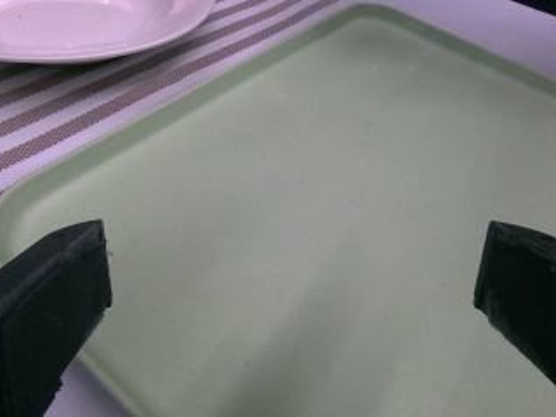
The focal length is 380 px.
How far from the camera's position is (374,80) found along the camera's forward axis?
11.52 inches

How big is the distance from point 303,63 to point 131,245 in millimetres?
196

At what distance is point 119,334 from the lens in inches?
5.54

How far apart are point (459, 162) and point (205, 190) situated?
165mm

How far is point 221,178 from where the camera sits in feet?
0.660

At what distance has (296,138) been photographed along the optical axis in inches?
9.18

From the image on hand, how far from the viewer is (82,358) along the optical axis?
12.3 cm

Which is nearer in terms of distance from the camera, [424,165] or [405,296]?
[405,296]

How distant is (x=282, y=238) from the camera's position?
0.184m

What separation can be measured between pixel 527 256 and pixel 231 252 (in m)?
0.120

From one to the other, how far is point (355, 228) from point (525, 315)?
119mm

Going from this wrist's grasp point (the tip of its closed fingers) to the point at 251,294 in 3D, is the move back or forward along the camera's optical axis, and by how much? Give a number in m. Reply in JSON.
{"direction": "forward", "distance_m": 0.049}

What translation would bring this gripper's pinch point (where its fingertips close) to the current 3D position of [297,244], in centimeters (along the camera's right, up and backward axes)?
(0.6, -1.0, -7.0)

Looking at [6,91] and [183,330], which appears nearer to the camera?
[183,330]

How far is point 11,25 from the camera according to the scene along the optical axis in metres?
0.246

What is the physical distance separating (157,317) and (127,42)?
0.566ft

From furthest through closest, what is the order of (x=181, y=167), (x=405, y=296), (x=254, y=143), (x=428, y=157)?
(x=428, y=157) > (x=254, y=143) > (x=181, y=167) > (x=405, y=296)

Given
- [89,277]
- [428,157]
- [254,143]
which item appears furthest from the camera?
[428,157]

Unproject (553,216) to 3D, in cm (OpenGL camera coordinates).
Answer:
(16.5, -0.5, -23.3)

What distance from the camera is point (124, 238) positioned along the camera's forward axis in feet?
0.548

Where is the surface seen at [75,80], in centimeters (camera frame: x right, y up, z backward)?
(-12.8, 8.1, -23.0)

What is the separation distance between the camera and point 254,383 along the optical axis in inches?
5.52

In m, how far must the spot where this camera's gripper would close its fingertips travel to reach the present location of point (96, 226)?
0.055

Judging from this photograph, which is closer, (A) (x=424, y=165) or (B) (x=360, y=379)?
(B) (x=360, y=379)

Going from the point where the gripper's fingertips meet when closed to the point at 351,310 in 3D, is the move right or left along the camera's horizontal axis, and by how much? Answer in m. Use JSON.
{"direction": "right", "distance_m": 0.029}

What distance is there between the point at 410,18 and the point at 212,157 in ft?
0.872

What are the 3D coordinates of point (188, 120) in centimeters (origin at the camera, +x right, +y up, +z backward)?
(-5.4, 5.2, -22.3)
